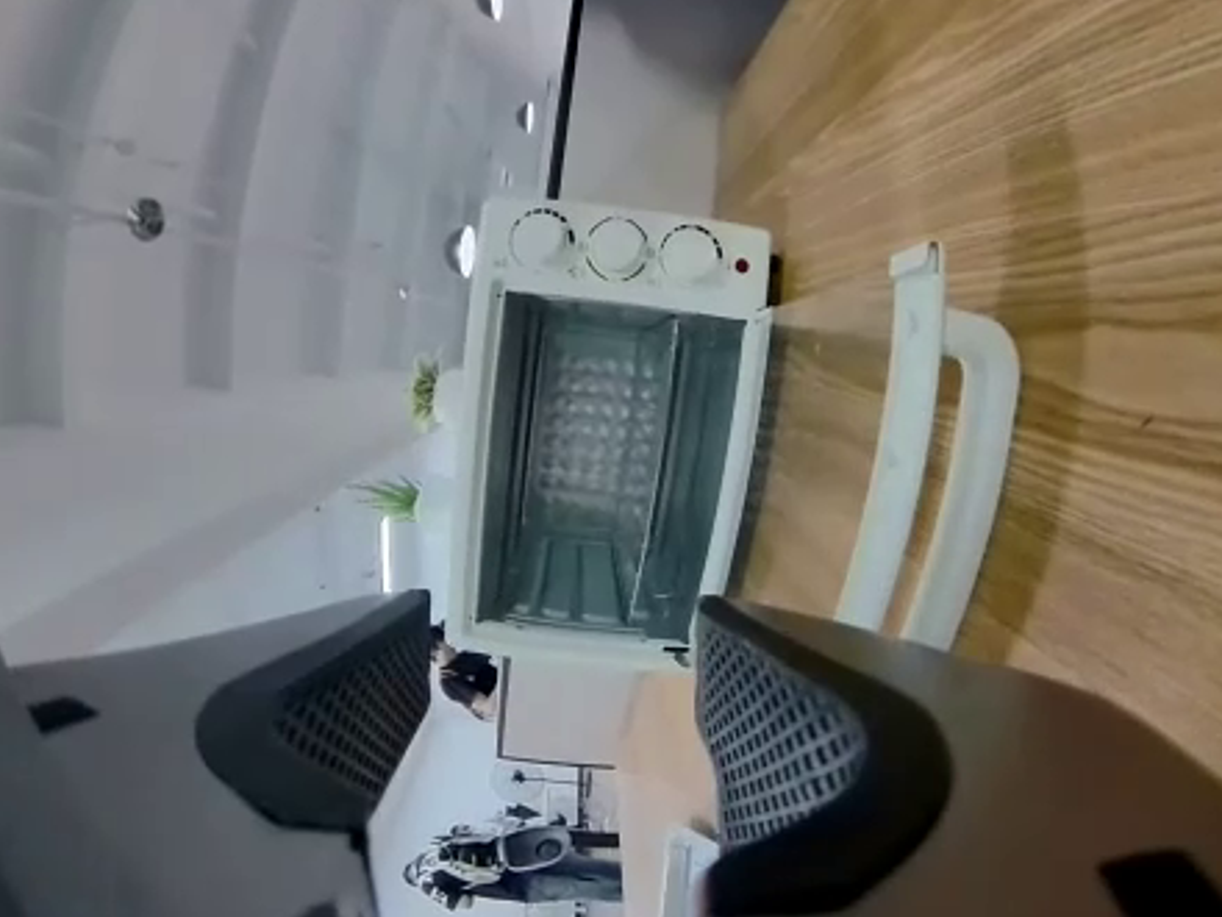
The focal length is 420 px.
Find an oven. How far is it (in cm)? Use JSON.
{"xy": [556, 437], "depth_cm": 58.2}
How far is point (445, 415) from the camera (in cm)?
41.4
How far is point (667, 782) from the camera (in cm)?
40.0
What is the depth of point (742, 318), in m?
0.331
